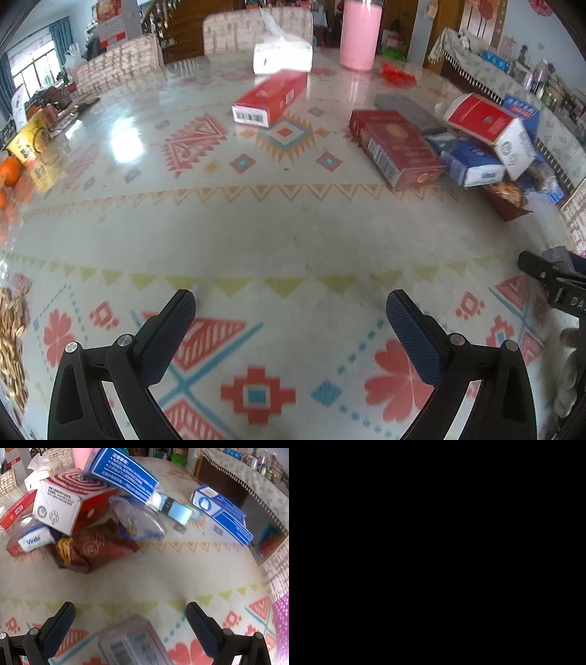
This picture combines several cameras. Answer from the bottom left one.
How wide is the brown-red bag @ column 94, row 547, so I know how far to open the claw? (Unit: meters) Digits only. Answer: 0.040
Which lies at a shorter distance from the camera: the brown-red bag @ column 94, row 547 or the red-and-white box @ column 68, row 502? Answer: red-and-white box
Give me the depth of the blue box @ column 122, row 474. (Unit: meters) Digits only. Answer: 0.094
